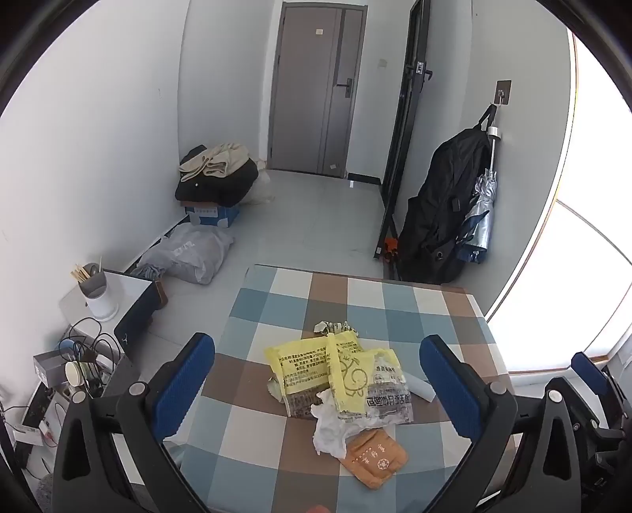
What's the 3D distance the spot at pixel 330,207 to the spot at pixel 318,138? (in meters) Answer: 1.01
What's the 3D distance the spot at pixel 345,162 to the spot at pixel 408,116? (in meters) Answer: 1.63
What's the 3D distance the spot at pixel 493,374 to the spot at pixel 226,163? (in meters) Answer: 1.28
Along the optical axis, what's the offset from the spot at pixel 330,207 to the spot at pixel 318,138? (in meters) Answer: 0.48
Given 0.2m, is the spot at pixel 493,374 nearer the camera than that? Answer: no
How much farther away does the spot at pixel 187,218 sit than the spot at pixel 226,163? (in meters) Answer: 0.23
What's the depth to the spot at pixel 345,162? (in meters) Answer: 2.37
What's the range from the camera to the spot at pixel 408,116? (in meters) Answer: 0.82
